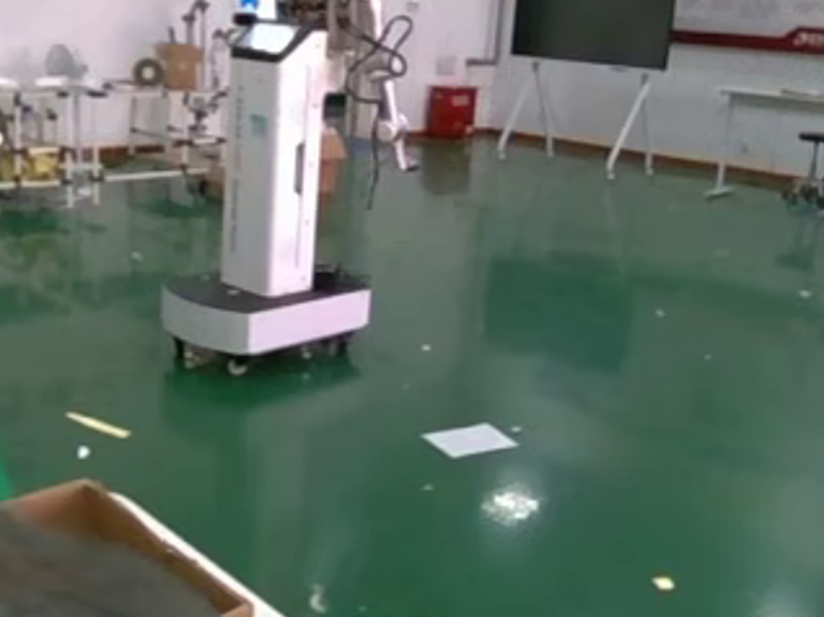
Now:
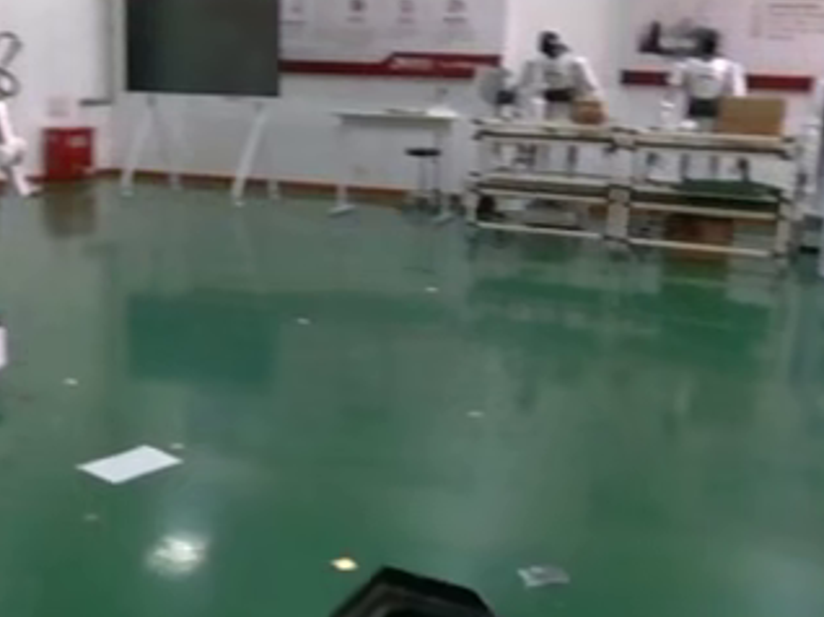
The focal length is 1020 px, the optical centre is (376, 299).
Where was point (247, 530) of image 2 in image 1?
[572, 526]
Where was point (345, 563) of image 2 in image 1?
[666, 583]
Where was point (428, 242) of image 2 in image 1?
[811, 236]
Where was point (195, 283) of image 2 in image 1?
[556, 258]
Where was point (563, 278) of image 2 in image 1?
out of view
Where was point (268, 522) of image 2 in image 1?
[594, 522]
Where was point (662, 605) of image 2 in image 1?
out of view
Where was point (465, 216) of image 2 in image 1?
out of view
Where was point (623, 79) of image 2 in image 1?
out of view
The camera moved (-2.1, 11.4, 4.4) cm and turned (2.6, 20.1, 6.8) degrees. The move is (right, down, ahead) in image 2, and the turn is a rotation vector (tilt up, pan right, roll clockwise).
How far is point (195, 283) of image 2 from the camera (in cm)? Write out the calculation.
Same point in image 1: (556, 258)
Lens distortion: small
With the camera's turn undone = (556, 258) rotated by (-2.6, -20.1, -6.8) degrees = (192, 305)
Parallax in y = 305 - 283 = 22 px
Pixels from centre = 305 - 299 = 6 px
Depth = (focal length * move down - pixels from centre * move ahead) / parallax = (1020 * 11.4 - 6 * 4.4) / 22 = (11628 - 26.4) / 22 = 11601.6 / 22 = 527.3 cm
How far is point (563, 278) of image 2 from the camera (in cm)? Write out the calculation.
Same point in image 1: out of view, so can't triangulate
Depth: about 563.4 cm
